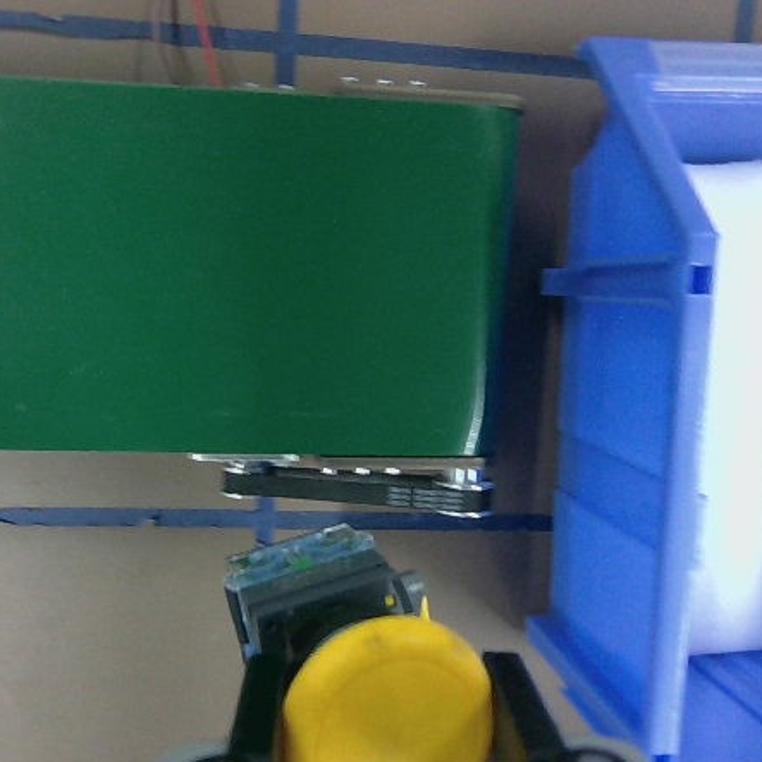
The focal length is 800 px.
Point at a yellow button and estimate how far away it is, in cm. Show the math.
Pixel: (391, 700)
Opposite edges: (284, 720), (491, 720)
Apparent span = 491 - 284 = 207 px
Real span ≈ 3.4 cm
Depth = focal length · real span / apparent span = 800 · 3.4 / 207 = 13.1 cm
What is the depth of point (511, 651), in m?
0.442
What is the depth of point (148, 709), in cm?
44.2
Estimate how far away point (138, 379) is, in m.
0.330
